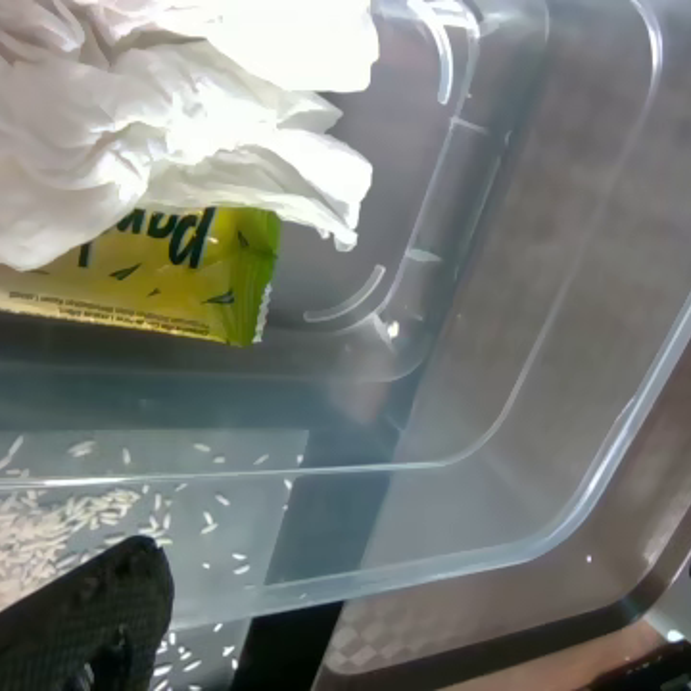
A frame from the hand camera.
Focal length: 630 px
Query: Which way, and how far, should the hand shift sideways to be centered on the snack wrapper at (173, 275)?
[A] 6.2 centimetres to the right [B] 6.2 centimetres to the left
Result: [B] 6.2 centimetres to the left
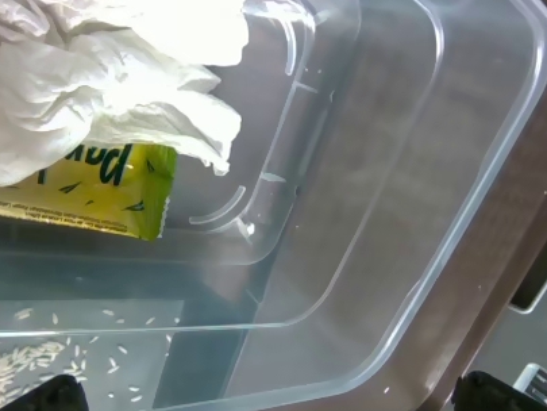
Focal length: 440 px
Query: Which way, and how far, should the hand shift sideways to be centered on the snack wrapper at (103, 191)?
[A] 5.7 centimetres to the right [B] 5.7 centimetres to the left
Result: [B] 5.7 centimetres to the left
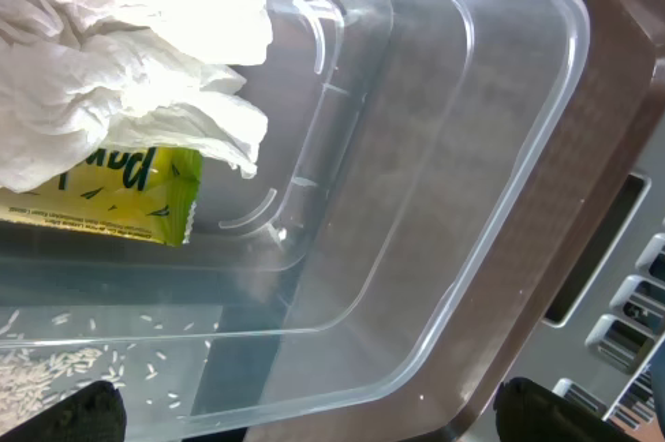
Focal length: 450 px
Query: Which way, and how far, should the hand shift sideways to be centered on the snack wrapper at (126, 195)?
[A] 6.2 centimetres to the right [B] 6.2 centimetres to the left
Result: [B] 6.2 centimetres to the left
